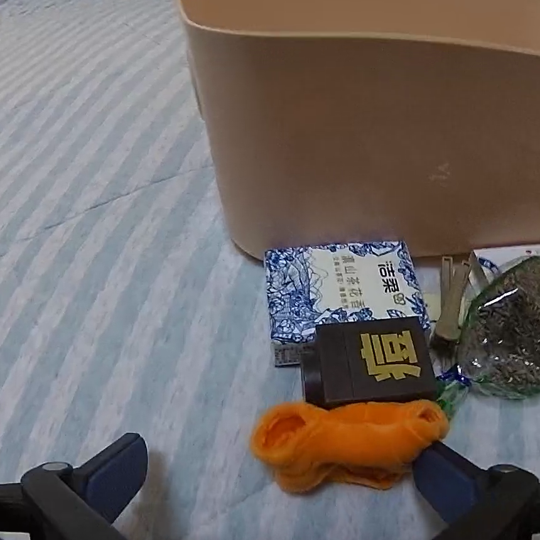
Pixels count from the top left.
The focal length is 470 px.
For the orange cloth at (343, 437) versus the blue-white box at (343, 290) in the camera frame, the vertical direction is down.
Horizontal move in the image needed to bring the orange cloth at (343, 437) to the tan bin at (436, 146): right.
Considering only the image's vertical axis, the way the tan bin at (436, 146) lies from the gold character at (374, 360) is up.
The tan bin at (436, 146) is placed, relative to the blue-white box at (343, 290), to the right in this shot.
